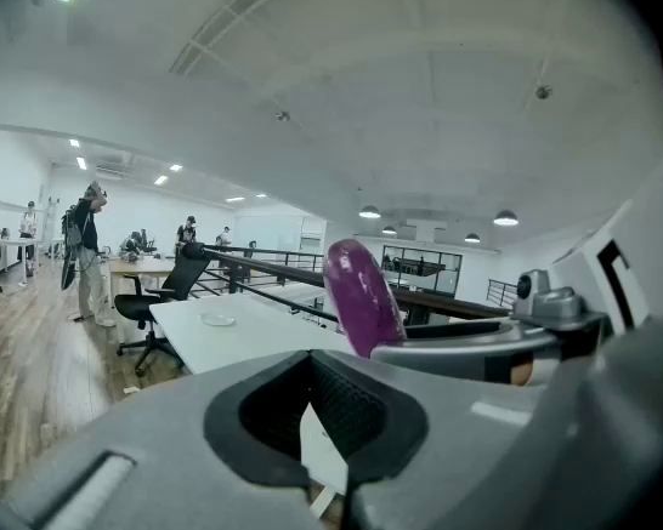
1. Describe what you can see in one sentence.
A shiny purple eggplant is seen close up beside grey gripper parts, with a white table, a black office chair, railings and several people in a bright room with a wooden floor behind it.
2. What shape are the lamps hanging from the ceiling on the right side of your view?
They are dome-shaped.
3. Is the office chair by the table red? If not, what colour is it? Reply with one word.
Black
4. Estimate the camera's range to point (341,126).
2.89 m
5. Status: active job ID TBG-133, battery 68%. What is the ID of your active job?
It is TBG-133.
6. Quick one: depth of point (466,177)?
3.79 m
